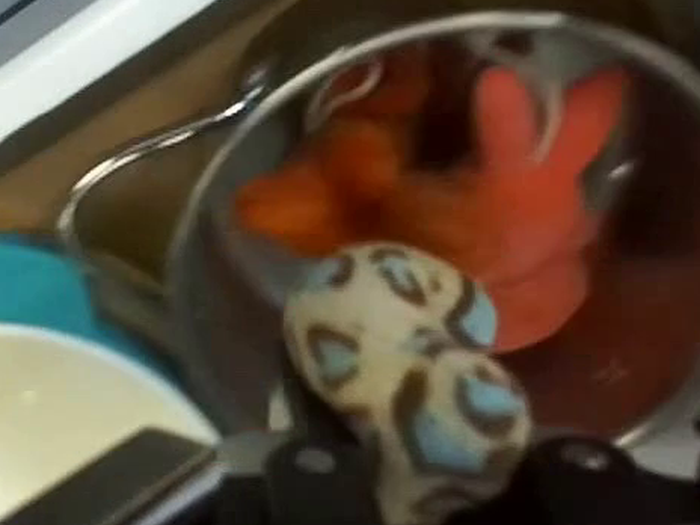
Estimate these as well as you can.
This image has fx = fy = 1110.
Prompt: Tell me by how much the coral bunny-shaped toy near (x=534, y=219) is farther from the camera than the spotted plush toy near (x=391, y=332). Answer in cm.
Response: 12.1 centimeters

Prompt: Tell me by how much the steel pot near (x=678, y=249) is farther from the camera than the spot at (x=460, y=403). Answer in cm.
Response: 13.5 centimeters

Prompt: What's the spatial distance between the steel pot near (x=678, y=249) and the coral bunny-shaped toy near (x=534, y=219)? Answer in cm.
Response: 3.3 centimeters

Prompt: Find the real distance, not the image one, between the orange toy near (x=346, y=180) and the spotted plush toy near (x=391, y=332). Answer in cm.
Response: 11.3 centimeters

